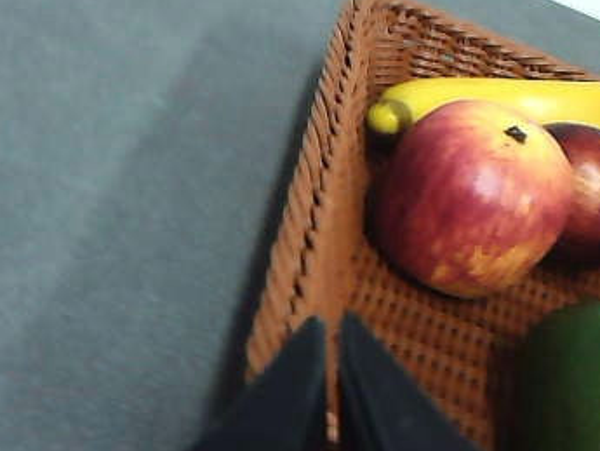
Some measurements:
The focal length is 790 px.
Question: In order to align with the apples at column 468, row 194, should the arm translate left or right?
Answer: right

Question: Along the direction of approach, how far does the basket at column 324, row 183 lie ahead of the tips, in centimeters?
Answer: ~12.6 centimeters

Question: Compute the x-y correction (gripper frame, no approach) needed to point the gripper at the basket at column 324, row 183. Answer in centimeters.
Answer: left: 0.4 centimeters; down: 2.7 centimeters

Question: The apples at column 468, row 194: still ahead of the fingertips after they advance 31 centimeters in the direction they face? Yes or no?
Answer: no

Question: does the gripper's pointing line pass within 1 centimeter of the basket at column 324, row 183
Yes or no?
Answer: no

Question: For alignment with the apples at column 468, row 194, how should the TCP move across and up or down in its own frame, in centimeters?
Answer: right: 4.7 centimeters; down: 4.1 centimeters

